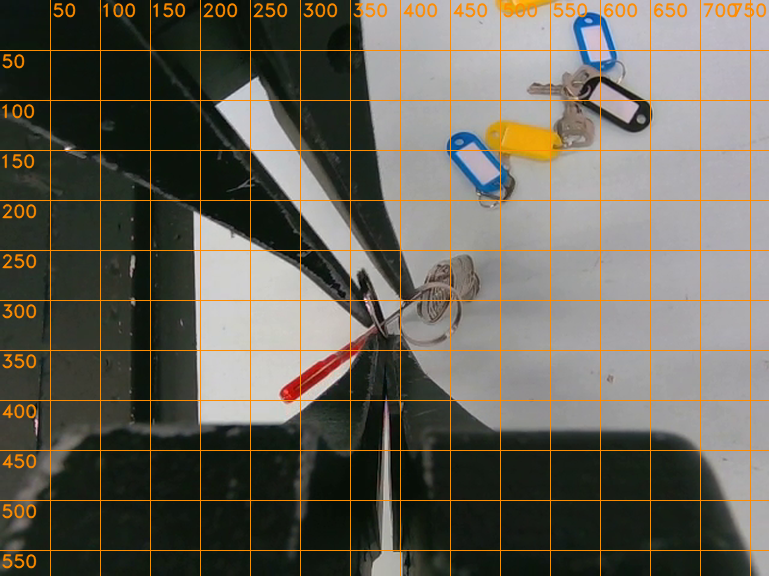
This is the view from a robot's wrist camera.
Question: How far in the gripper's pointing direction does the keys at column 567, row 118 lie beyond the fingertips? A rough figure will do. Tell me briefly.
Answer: Roughly 20 cm.

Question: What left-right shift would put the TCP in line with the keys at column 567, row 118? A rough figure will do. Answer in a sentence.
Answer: I'd say 12 cm right.

